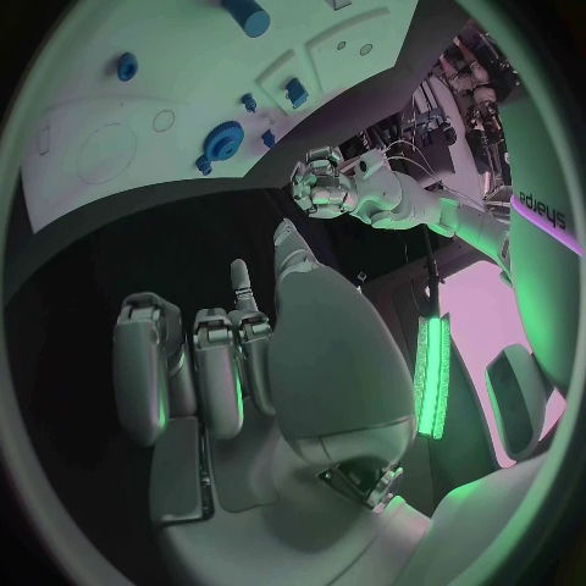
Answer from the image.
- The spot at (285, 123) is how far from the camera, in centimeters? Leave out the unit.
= 24.1
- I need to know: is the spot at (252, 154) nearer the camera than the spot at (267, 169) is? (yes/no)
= yes
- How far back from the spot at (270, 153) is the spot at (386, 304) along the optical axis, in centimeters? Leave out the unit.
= 161.2
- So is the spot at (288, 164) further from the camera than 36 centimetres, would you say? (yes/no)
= yes
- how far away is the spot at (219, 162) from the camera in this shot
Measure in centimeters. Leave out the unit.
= 23.8
